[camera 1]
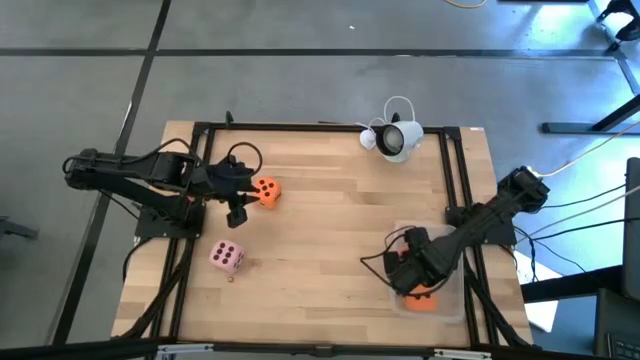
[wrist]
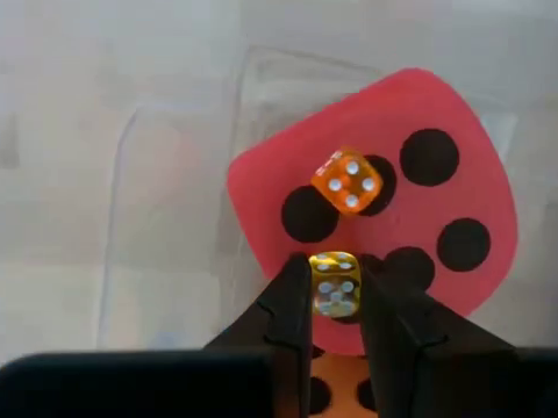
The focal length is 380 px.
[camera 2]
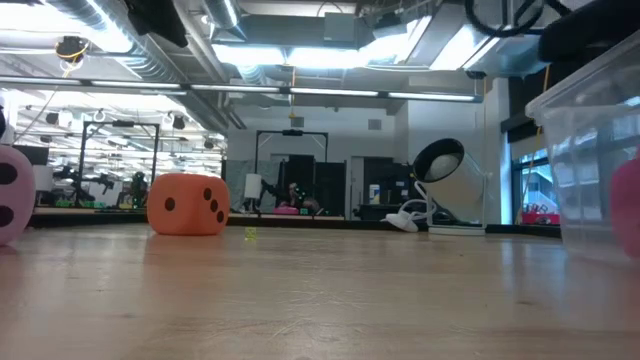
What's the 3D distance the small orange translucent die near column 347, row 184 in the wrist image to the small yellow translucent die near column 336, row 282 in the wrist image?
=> approximately 28 mm
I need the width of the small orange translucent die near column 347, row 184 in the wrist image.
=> approximately 17 mm
